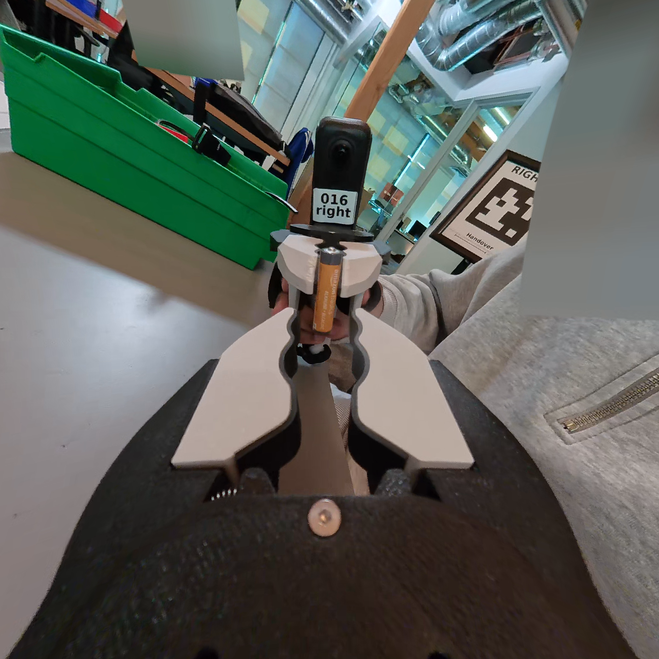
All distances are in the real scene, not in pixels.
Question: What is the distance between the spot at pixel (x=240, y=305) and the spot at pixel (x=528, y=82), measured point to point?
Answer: 3.761 m

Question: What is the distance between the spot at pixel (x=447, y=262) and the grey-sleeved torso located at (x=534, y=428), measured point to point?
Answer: 3.042 m

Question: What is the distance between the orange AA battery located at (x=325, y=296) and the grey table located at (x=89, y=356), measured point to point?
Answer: 0.153 m

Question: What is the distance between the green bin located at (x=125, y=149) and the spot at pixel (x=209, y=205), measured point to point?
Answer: 0.091 m

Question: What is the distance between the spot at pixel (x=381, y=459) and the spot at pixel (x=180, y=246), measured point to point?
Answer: 0.351 m

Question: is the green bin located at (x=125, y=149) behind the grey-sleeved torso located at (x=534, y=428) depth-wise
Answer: Yes

